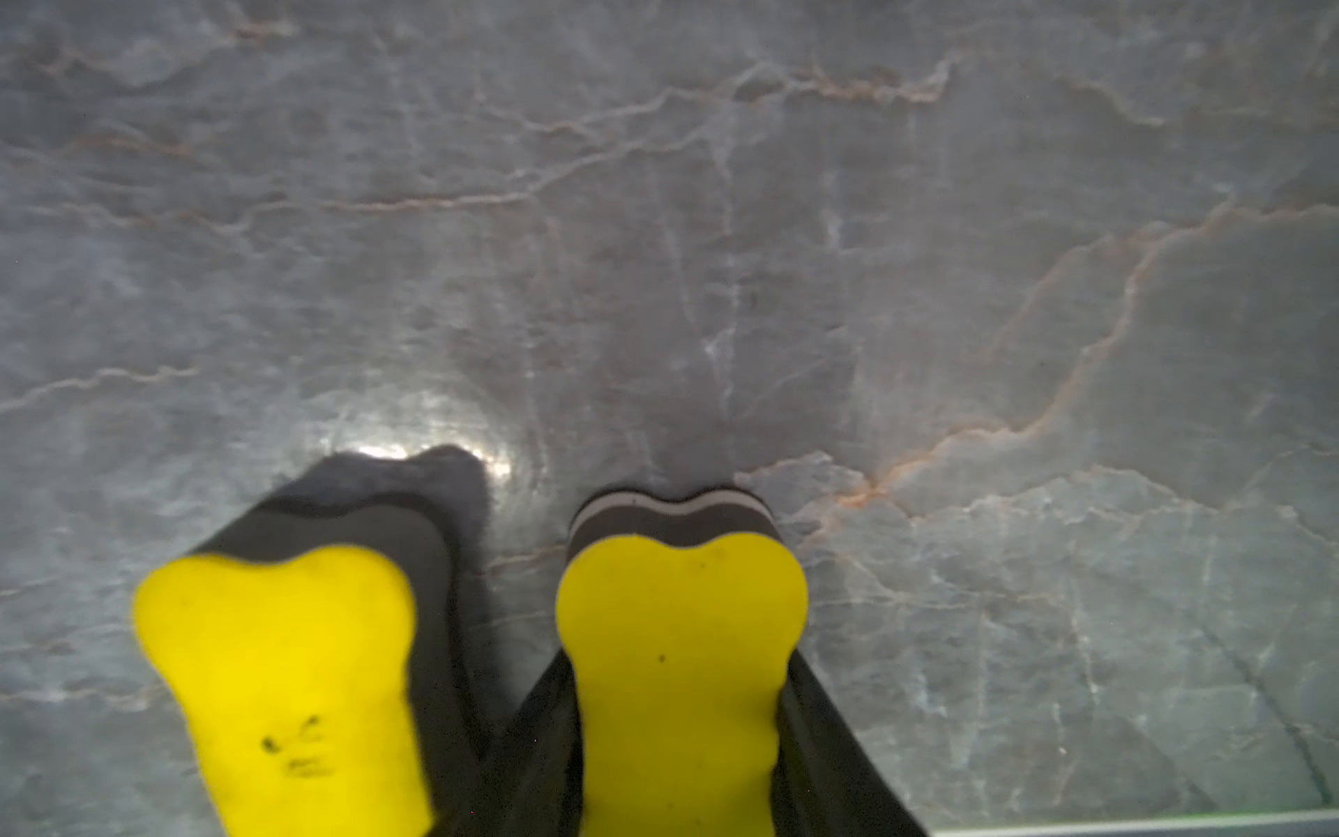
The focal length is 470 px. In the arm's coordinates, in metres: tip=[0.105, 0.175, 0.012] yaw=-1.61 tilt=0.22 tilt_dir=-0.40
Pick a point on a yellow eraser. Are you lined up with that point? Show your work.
Yellow eraser: pixel (681, 601)
Spot straight below the gripper: (674, 675)
Gap right in the image ≈ 0.000 m
Gap up in the image ≈ 0.027 m
Image right, in the arm's axes = (cos(yaw), sin(yaw)) = (cos(-1.61), sin(-1.61)) = (-0.039, -0.999)
Image up, in the arm's axes = (-sin(yaw), cos(yaw)) = (0.999, -0.039)
Move = gap right · image right + gap up · image up = 0.000 · (-0.039, -0.999) + 0.027 · (0.999, -0.039) = (0.027, -0.001) m
Goal = tip + move = (0.105, 0.175) + (0.027, -0.001) = (0.132, 0.174) m
Length of the move = √(0.027² + (-0.001)²) = 0.027 m
Lined up (within 0.02 m)? 0.027 ≥ 0.02, so no
